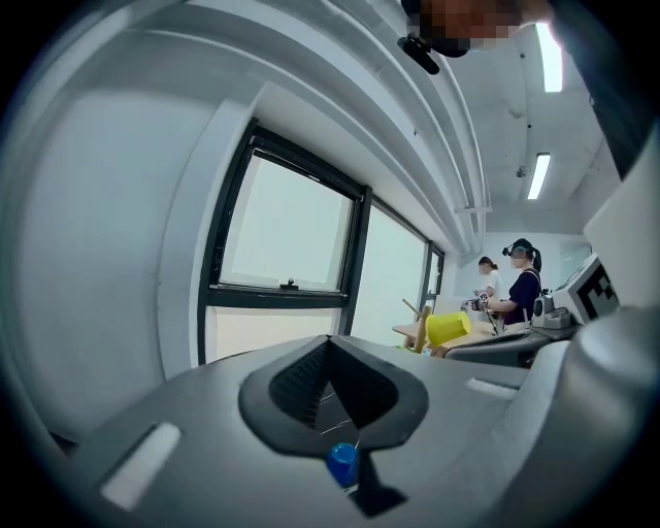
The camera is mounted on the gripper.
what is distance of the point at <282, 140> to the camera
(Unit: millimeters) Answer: Approximately 738 mm
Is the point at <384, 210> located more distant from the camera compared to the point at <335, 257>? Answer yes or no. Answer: Yes
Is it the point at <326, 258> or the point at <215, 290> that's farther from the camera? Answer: The point at <326, 258>
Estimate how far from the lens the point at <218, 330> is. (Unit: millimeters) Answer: Approximately 659 mm
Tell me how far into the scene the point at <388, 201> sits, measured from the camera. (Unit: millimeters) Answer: Approximately 1342 mm
